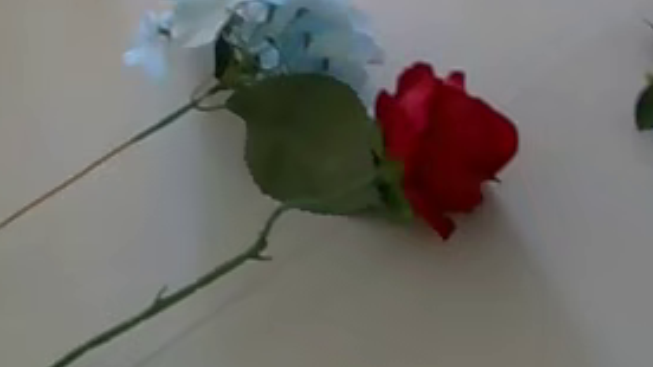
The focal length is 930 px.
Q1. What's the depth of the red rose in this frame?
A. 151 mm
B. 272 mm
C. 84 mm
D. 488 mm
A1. D.

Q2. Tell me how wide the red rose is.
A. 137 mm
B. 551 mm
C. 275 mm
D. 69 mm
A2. D.

